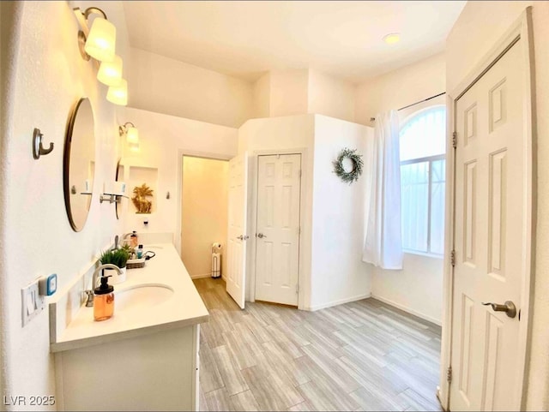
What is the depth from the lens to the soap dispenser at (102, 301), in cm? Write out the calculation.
Opposite edges: (103, 275), (103, 320)
Real size across the line of sight: about 19.4 cm
Size in pixels = 320 - 275 = 45 px
Focal length: about 240 px
Distance from the camera = focal length * real size / size in pixels = 240 * 19.4 / 45 = 103.5 cm
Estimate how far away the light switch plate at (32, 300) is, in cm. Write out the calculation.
Opposite edges: (38, 280), (22, 327)
Real size across the line of sight: about 14.4 cm
Size in pixels = sqrt((38 - 22)^2 + (327 - 280)^2) = 50 px
Distance from the camera = focal length * real size / size in pixels = 240 * 14.4 / 50 = 69.1 cm
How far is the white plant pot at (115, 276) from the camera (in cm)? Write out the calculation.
Opposite edges: (103, 273), (126, 273)
Real size across the line of sight: about 14.0 cm
Size in pixels = 126 - 103 = 23 px
Distance from the camera = focal length * real size / size in pixels = 240 * 14.0 / 23 = 146.1 cm
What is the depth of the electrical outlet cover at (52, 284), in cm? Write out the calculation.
Opposite edges: (51, 274), (51, 295)
Real size across the line of sight: about 7.0 cm
Size in pixels = 295 - 274 = 21 px
Distance from the camera = focal length * real size / size in pixels = 240 * 7.0 / 21 = 80.0 cm
